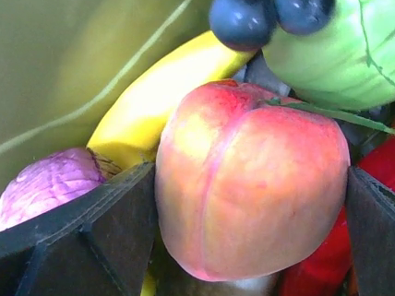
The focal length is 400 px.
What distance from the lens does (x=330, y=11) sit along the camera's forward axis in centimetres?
10.2

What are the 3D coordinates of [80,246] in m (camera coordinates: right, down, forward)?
(-0.025, 0.021, 0.093)

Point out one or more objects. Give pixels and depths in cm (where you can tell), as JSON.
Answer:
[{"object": "yellow banana", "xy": [152, 101], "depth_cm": 18.6}, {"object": "pink-orange peach", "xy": [245, 148], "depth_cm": 12.0}, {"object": "green cabbage", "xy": [380, 32], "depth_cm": 11.3}, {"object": "purple onion", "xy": [47, 184]}]

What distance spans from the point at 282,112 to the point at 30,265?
0.081m

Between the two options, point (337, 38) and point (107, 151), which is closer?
point (337, 38)

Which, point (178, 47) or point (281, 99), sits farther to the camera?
point (178, 47)

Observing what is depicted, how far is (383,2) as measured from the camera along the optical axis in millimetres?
108

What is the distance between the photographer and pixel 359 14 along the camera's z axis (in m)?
0.110

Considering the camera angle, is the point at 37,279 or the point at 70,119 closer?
the point at 37,279

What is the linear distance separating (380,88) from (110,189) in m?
0.093

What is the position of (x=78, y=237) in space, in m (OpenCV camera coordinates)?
(-0.025, 0.019, 0.092)

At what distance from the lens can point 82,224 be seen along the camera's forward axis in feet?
0.311

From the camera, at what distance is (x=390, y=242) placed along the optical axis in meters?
0.087

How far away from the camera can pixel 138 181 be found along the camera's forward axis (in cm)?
12.8

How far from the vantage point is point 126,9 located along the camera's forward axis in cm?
15.8

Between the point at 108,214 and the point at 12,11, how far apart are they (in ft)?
0.218

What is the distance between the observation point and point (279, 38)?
12.8 cm

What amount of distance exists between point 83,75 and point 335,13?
109mm
